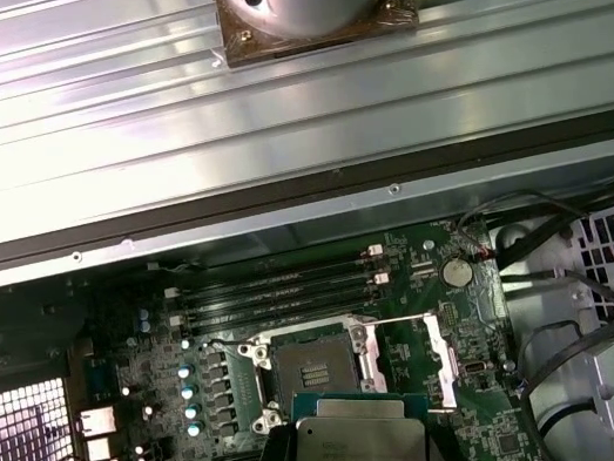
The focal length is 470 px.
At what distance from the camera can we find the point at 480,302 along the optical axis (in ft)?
1.07

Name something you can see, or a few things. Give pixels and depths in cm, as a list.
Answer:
- cpu cover [443,361]: 28.4 cm

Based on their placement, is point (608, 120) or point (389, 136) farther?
point (389, 136)

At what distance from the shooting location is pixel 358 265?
333 millimetres

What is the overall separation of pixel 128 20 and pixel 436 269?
332 mm

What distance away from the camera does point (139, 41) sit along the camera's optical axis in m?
0.41

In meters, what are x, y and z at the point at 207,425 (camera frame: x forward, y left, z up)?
(0.326, 0.072, -0.141)

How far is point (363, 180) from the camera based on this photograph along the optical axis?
19.4 cm

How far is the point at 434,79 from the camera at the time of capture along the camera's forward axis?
382 mm

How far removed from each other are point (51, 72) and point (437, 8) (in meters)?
0.33

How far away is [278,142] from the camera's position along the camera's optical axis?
38.3 centimetres

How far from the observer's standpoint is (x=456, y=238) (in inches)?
13.25

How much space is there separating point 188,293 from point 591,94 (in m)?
0.35

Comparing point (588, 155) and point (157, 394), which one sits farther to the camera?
point (157, 394)

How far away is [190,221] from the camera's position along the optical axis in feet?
0.64

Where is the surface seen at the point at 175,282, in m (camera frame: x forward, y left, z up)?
(0.341, 0.097, -0.038)

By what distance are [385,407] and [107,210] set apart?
0.31 m

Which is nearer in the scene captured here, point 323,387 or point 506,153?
point 506,153
